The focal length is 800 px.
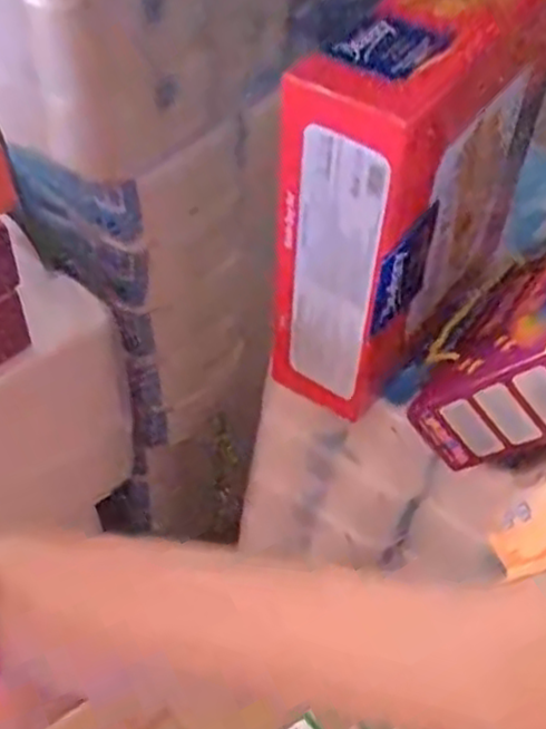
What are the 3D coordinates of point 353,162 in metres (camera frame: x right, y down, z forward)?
(0.049, -0.120, 0.506)

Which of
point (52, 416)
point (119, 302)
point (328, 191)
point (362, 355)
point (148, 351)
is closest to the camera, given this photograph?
point (328, 191)

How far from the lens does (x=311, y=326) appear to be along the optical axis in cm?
63.9

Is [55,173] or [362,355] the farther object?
[55,173]

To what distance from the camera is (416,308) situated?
64.7cm

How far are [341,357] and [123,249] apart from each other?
368mm

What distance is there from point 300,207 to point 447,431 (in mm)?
206

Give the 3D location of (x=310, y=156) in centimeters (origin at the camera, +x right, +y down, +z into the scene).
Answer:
(2.4, -12.7, 52.2)

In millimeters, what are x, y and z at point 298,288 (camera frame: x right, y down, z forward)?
(19, -55, 613)

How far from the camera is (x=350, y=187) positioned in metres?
0.524

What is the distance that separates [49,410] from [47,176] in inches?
9.50

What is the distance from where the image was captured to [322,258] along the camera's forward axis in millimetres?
584

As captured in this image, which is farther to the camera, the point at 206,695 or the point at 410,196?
the point at 206,695

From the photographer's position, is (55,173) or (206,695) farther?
(55,173)

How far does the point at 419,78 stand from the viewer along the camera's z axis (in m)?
0.529

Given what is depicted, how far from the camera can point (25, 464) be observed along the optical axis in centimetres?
87.3

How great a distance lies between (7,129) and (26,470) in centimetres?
36.6

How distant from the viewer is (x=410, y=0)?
56.9 centimetres

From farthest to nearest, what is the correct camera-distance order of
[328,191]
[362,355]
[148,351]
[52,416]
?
[148,351]
[52,416]
[362,355]
[328,191]

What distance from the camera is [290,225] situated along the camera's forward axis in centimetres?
58.2

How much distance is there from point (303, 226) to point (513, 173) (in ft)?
0.814

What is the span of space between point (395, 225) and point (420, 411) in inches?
5.73

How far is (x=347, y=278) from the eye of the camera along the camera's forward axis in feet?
1.903
